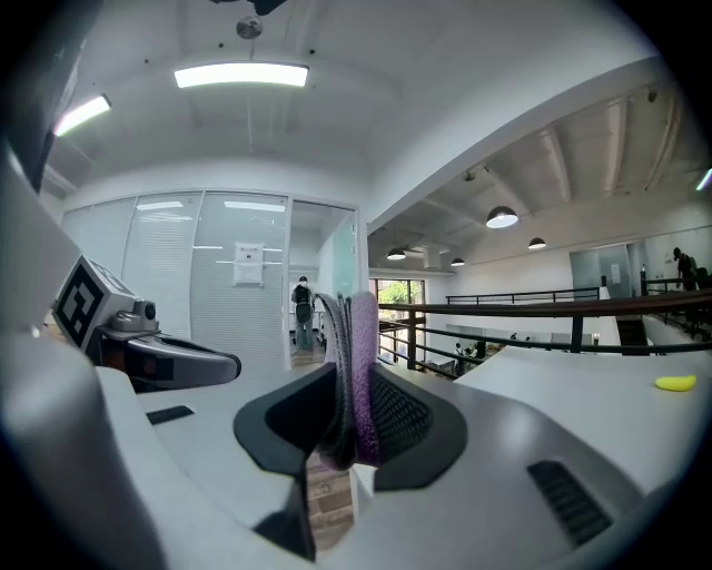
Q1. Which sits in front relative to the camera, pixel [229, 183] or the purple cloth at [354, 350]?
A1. purple cloth at [354, 350]

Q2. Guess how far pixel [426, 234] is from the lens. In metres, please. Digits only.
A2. 5.77

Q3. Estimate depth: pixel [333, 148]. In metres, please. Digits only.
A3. 2.26

